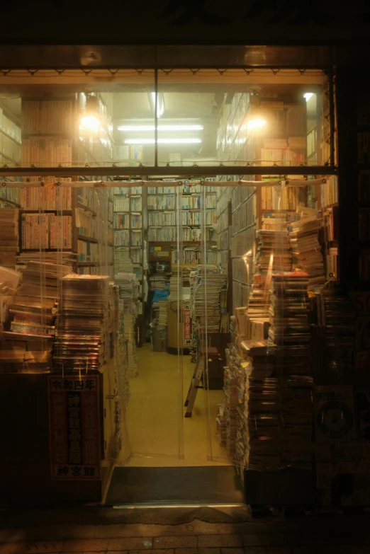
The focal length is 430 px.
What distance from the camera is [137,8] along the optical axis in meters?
2.97

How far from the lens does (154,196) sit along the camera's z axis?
9.61 metres

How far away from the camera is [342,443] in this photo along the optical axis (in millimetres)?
3059

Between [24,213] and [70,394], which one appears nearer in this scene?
[70,394]

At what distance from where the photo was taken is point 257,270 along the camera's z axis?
137 inches

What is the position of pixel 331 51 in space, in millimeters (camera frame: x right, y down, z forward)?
(1073, -1658, 3156)

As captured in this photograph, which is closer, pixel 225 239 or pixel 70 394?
pixel 70 394

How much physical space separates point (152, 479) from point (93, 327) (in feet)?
4.43

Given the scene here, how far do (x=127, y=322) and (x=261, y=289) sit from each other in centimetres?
316

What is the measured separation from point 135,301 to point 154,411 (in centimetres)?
228

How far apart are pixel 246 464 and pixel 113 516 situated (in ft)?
3.25

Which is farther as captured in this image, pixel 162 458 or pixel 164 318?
pixel 164 318

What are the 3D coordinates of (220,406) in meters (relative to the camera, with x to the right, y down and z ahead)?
(0.37, 1.36, 4.50)

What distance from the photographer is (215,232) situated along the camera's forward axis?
934cm

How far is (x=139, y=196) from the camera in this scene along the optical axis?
898 centimetres

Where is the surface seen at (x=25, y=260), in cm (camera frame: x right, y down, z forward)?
(-153, -16, 413)

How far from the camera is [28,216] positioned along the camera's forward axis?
13.9 ft

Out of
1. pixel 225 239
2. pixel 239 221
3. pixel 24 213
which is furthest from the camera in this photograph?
pixel 225 239

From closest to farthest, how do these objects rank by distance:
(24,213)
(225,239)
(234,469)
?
(234,469)
(24,213)
(225,239)

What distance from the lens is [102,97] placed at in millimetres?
4738

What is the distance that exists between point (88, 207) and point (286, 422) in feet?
10.2

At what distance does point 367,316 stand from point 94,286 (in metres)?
2.03

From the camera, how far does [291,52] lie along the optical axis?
10.6 ft
